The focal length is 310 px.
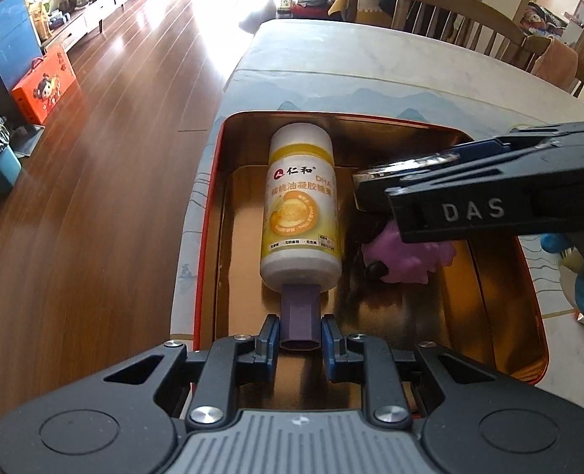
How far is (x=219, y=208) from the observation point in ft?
0.60

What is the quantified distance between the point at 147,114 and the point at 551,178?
164.2 cm

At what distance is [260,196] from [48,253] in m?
1.20

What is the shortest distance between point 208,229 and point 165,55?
6.866 ft

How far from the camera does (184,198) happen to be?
1137mm

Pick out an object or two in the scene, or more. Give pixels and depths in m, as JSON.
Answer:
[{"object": "red-rimmed gold tin box", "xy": [543, 349], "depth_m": 0.124}, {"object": "small purple block", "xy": [301, 314], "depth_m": 0.150}, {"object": "purple spiky toy", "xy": [408, 261], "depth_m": 0.165}]

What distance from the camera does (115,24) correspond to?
2030mm

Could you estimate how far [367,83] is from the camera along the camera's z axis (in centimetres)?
32.7

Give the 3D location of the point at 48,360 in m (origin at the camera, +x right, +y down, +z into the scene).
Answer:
(-0.848, 0.415, 0.784)

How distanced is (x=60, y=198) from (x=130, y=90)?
76.4cm

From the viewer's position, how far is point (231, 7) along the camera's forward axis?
2.17 metres

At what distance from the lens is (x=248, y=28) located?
1.94 metres

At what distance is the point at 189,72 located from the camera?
1.58 m

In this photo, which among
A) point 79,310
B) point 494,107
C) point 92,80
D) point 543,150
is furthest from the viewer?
point 92,80

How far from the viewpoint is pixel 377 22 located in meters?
1.49

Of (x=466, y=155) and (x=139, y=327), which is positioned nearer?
(x=466, y=155)

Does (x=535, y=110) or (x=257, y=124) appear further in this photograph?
(x=535, y=110)

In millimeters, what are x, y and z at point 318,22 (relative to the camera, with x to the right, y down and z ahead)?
(39, -340, 412)
